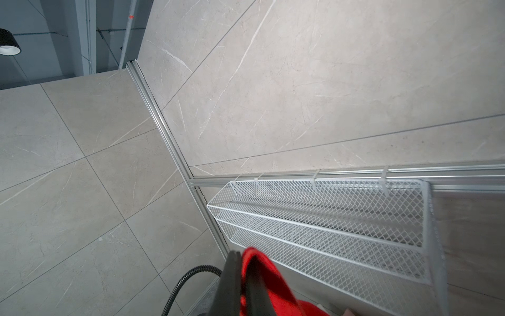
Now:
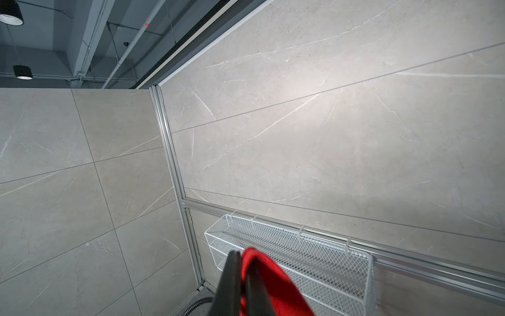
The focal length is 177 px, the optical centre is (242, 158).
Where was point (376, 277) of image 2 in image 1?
[438, 215]
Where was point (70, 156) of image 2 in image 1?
[58, 154]
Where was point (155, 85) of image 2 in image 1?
[130, 61]
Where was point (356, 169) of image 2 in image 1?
[382, 53]
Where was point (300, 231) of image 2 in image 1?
[314, 176]
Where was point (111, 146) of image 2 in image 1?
[100, 137]
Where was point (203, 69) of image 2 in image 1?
[163, 12]
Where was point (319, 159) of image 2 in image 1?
[321, 64]
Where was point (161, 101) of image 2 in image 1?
[141, 77]
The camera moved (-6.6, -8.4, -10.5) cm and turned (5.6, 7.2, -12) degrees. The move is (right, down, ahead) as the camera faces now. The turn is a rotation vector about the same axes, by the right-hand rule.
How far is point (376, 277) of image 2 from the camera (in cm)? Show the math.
In image 1: (438, 215)
Lens distortion: small, but non-square pixels can throw off triangulation
Depth ≈ 37.9 cm
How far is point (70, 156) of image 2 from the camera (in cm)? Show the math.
In image 1: (58, 154)
Lens distortion: small
Corrected for the turn = (58, 154) rotated by (-5.6, -7.2, 12) degrees = (11, 125)
Parallax in x = 11 − 70 = -59 px
Pixels from centre = 11 − 242 = -231 px
Depth = (focal length × move right − pixels from centre × move ahead) ÷ parallax = (177 × (-6.6) − (-231) × (-10.5)) ÷ (-59) = (-1168.2 − 2425.5) ÷ (-59) = -3593.7 ÷ (-59) = 60.9 cm
